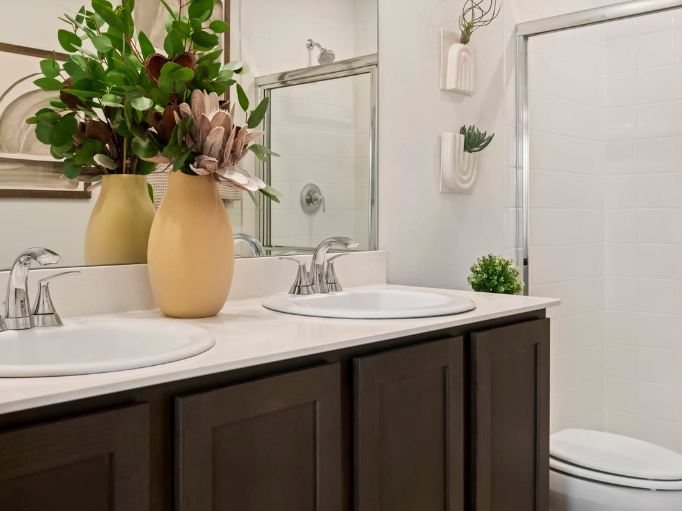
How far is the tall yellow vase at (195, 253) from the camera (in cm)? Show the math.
Opposite edges: (191, 175), (190, 318)
Actual size ≈ 26.3 cm
Apparent size = √((191 - 190)² + (318 - 175)²) = 143 px
Focal length ≈ 670 px
Depth = focal length × actual size / apparent size = 670 × 26.3 / 143 = 123.2 cm
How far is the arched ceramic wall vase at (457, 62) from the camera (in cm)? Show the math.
Opposite edges: (457, 32), (457, 92)
Actual size ≈ 18.0 cm
Apparent size = 92 - 32 = 60 px
Depth = focal length × actual size / apparent size = 670 × 18.0 / 60 = 201.0 cm
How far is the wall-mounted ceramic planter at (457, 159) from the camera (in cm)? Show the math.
Opposite edges: (459, 133), (459, 194)
Actual size ≈ 18.0 cm
Apparent size = 194 - 133 = 61 px
Depth = focal length × actual size / apparent size = 670 × 18.0 / 61 = 197.7 cm
